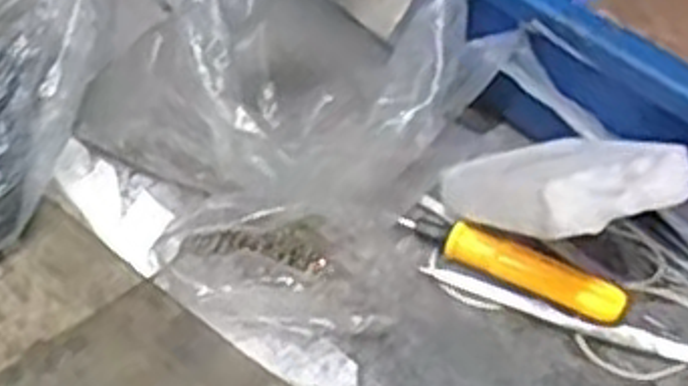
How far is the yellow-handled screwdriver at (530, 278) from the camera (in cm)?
45.2
